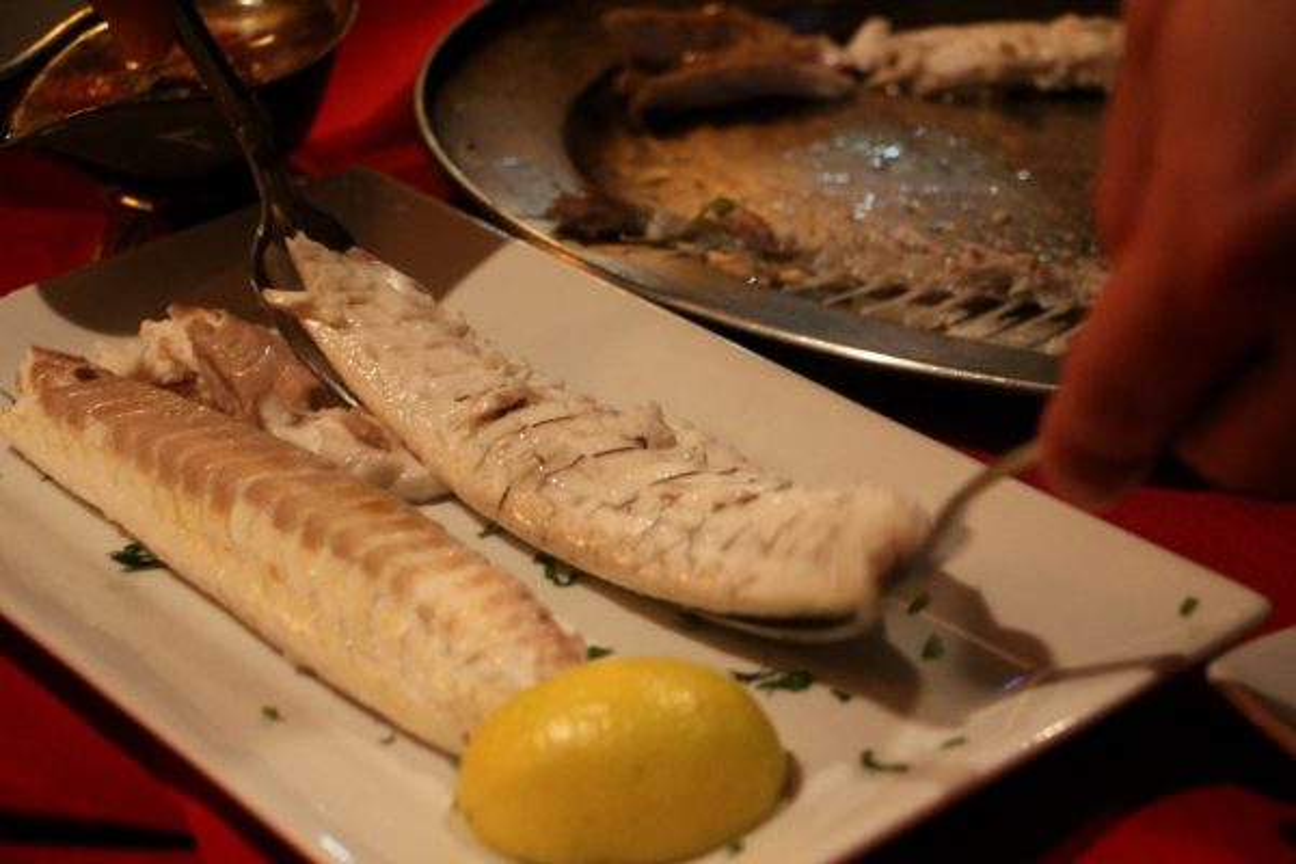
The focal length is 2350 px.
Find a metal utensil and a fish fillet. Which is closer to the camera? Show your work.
Metal utensil: pixel (906, 569), depth: about 58.7 cm
Fish fillet: pixel (592, 465), depth: about 66.5 cm
Depths: 58.7 < 66.5
Closer: metal utensil
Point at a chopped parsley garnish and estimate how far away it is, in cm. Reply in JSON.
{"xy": [776, 679], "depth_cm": 61.3}
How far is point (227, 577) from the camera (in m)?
0.646
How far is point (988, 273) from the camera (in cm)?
83.4
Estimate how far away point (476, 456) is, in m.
0.681
